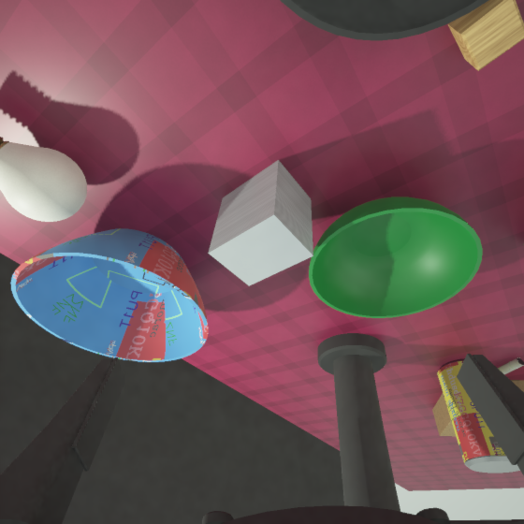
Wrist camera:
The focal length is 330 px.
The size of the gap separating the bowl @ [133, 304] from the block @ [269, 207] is 47 mm.
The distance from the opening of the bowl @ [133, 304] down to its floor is 67 mm.
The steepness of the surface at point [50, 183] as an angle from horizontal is 54°.
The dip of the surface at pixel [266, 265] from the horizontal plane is 0°.
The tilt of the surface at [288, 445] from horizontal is 90°.
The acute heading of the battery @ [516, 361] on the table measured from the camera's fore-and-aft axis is 12°.
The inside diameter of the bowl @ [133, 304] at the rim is 167 mm.
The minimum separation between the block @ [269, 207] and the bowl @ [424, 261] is 10 mm.
